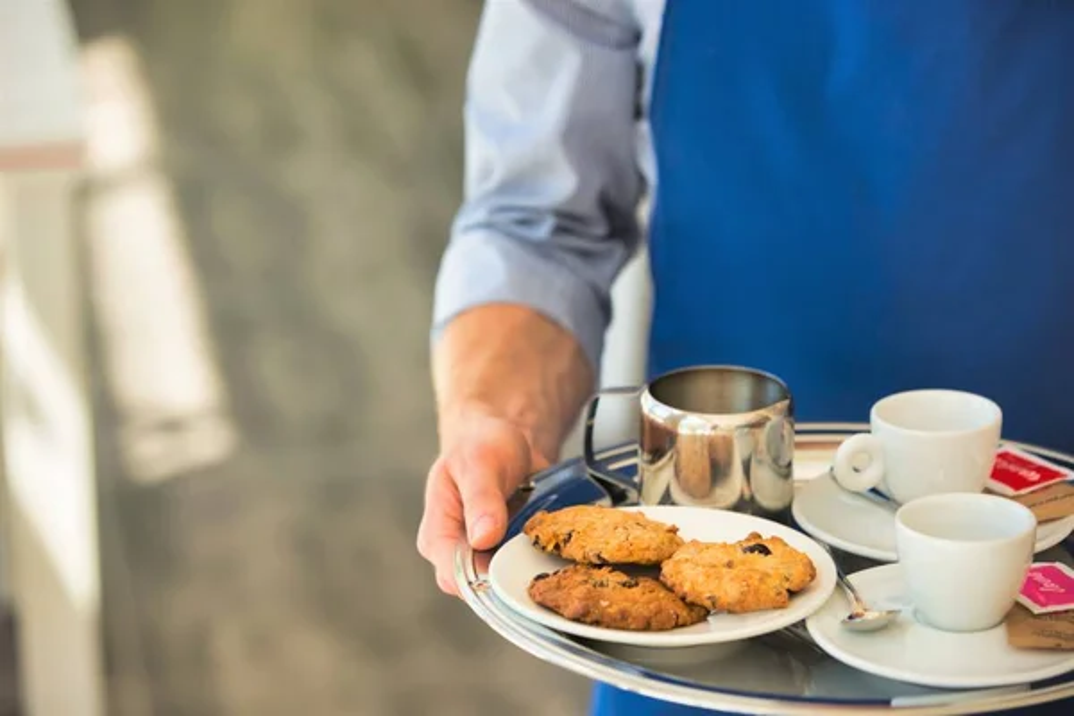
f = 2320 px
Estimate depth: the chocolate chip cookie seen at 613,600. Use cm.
106

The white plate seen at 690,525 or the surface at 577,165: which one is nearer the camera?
white plate seen at 690,525

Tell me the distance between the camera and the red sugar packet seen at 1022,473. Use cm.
121

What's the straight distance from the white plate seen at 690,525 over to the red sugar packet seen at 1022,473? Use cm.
19

